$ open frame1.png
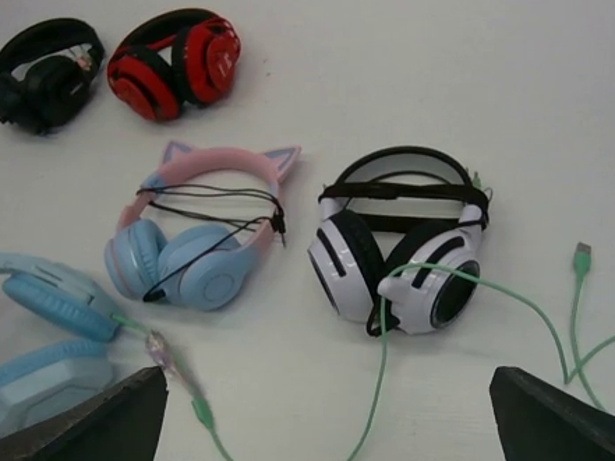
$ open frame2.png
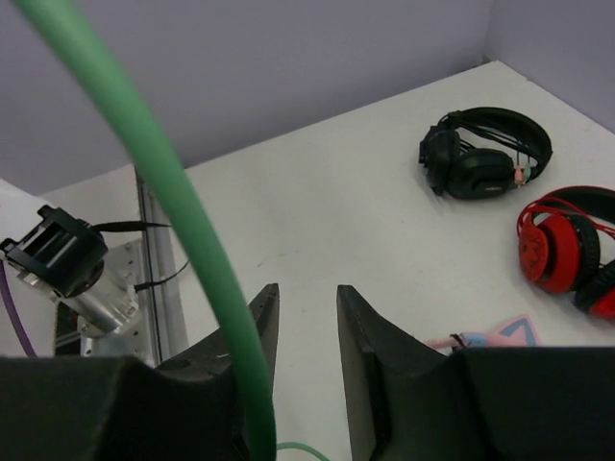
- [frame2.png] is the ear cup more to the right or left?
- Right.
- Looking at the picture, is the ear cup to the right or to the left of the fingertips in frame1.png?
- Left.
